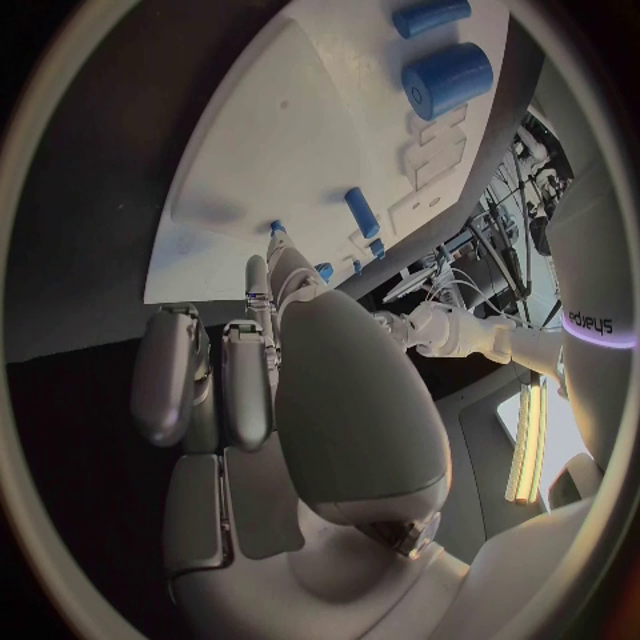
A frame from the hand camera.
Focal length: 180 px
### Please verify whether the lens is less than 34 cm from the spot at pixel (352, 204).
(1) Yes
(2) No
1

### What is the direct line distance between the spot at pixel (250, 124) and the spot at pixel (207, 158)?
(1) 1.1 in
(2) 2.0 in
1

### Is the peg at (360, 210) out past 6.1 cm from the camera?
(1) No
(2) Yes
2

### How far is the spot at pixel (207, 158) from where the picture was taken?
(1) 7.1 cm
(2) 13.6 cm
1

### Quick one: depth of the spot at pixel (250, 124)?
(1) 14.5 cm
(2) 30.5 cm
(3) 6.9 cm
3

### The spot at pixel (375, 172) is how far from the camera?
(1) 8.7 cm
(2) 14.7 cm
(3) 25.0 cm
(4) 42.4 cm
2

